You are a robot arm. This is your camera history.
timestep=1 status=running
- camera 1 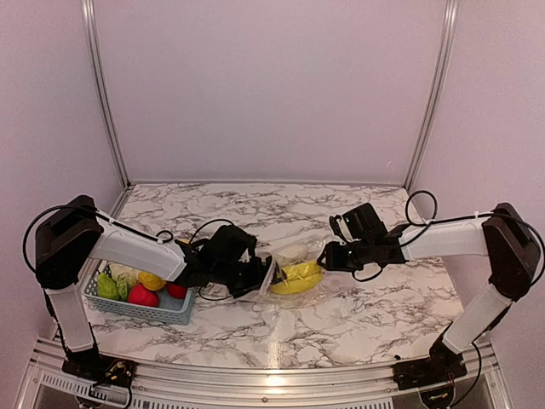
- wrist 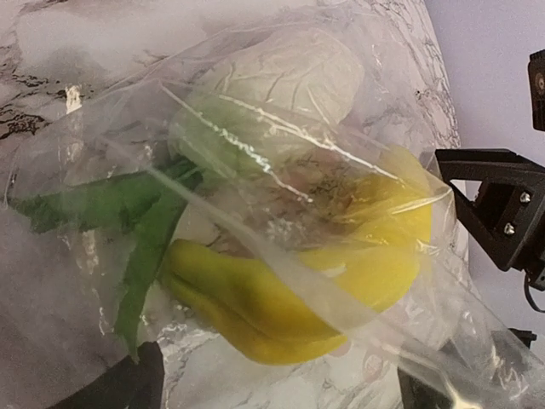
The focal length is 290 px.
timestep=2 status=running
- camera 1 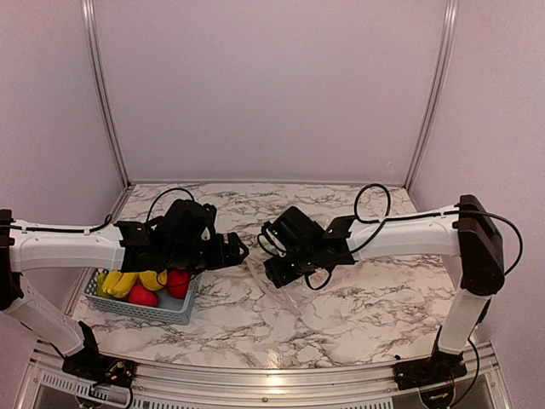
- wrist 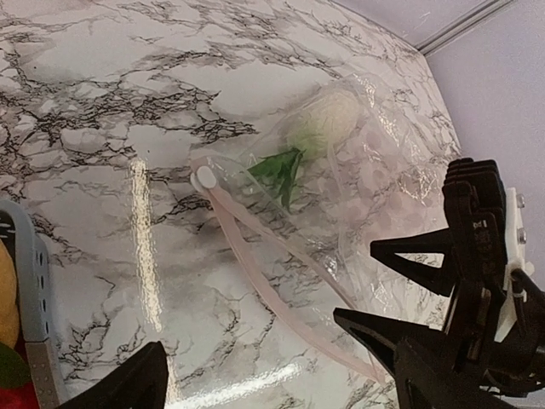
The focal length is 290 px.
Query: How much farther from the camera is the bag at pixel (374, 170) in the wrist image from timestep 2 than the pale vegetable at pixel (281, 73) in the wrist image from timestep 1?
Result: 10.2 inches
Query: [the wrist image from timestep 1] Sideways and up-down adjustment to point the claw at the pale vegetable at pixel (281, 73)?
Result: right: 0.0 inches, up: 3.7 inches
